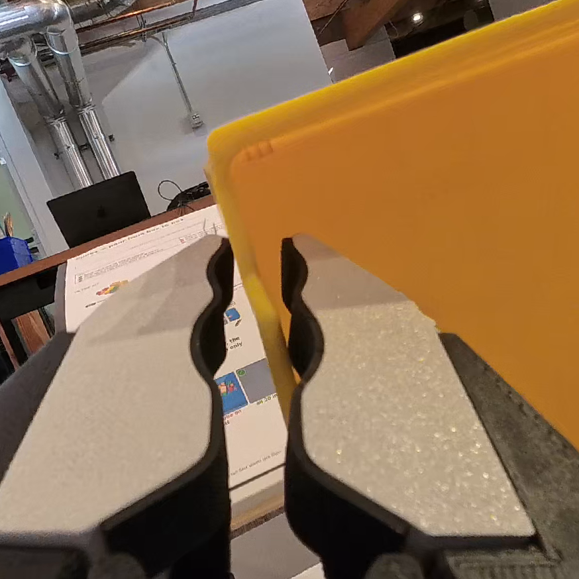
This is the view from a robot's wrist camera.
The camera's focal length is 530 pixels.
<question>In this photo, does the yellow plastic box near x=520, y=266 lie less than 20 in from the point the shot was taken from? Yes or no?</question>
<answer>Yes</answer>
<question>Verify: the point at x=562, y=169 has smaller depth from the camera than the point at x=413, y=453. Yes or no?</question>
<answer>No</answer>
<question>Do you think the point at x=203, y=98 or the point at x=15, y=511 is closer to the camera?</question>
<answer>point at x=15, y=511</answer>
<question>how far is the point at x=413, y=453 from the yellow plastic box near x=520, y=266 in real life
Give it in inches.</question>
<answer>6</answer>
<question>What is the distance between the point at x=15, y=511 and the point at x=203, y=98, measured point to point? Give it in inches.</question>
<answer>197</answer>
